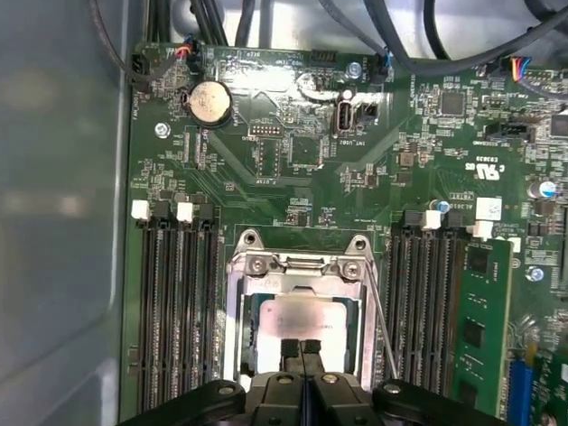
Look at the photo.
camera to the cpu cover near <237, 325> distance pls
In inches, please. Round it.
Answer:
Looking through the camera, the cpu cover near <237, 325> is about 7 inches away.
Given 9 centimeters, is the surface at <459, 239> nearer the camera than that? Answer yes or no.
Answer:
No.
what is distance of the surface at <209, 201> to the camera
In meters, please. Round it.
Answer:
Looking through the camera, the surface at <209, 201> is about 0.18 meters away.
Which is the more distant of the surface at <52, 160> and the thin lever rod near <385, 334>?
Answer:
For the surface at <52, 160> versus the thin lever rod near <385, 334>, the deeper object is the thin lever rod near <385, 334>.
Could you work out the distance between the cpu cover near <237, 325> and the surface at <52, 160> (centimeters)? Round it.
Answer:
A straight line from the cpu cover near <237, 325> to the surface at <52, 160> would be 11 centimeters long.
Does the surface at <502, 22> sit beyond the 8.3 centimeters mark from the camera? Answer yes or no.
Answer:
Yes.
